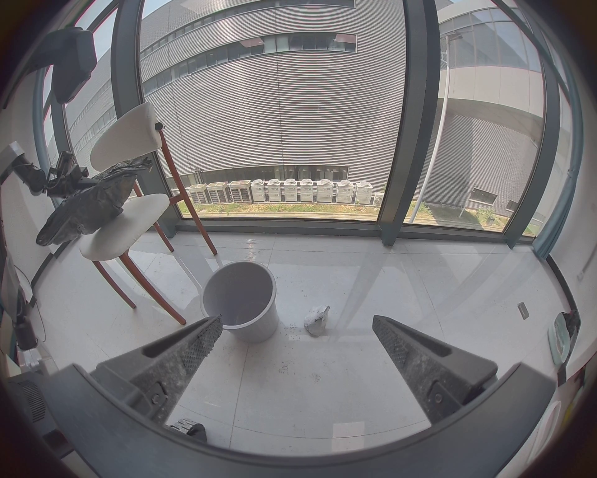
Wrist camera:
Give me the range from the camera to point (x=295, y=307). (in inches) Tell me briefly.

Along the camera's viewing axis, point (x=295, y=307) is 23.7 in out.

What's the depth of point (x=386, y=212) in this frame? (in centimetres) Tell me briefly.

Point (x=386, y=212) has a depth from the camera of 81.1 cm.

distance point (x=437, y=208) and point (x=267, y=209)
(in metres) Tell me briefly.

The distance separating point (x=437, y=208) and point (x=267, y=209) is roughly 1.068 m.

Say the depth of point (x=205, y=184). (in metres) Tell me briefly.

The estimated depth of point (x=205, y=184) from the camera is 0.869 m.

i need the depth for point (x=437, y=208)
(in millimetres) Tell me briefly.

The z-distance from the camera to point (x=437, y=208) is 803 mm.

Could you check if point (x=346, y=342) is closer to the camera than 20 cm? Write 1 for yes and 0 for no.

0

